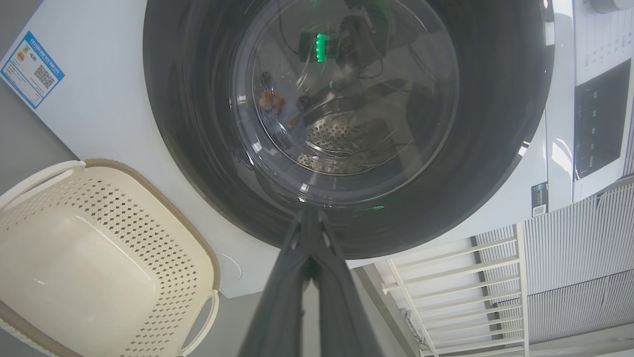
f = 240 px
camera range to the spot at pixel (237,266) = 51.7 centimetres
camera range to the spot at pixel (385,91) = 32.2 centimetres
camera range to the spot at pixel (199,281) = 45.2 centimetres
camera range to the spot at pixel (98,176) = 35.6 centimetres
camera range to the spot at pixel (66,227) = 38.2 centimetres
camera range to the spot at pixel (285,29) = 29.4 centimetres
